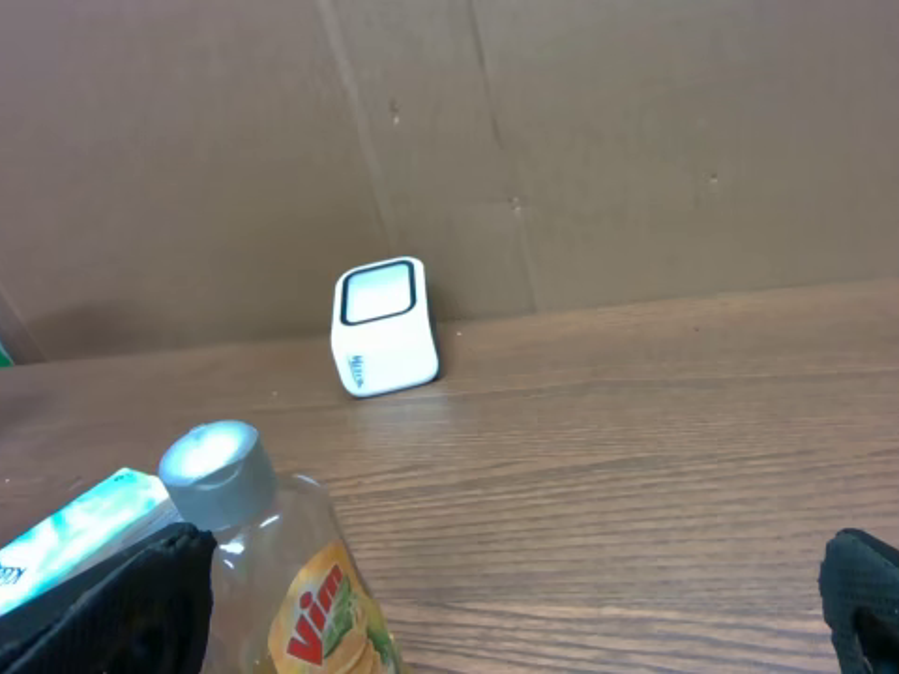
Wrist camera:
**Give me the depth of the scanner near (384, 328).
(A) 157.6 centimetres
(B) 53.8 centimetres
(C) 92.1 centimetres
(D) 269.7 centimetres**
B

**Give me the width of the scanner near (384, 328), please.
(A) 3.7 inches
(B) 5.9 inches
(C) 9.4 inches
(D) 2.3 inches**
A

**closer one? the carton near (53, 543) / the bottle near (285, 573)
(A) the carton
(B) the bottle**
B

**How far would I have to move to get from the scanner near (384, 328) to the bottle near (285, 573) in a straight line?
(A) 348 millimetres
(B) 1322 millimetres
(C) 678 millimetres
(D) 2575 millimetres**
A

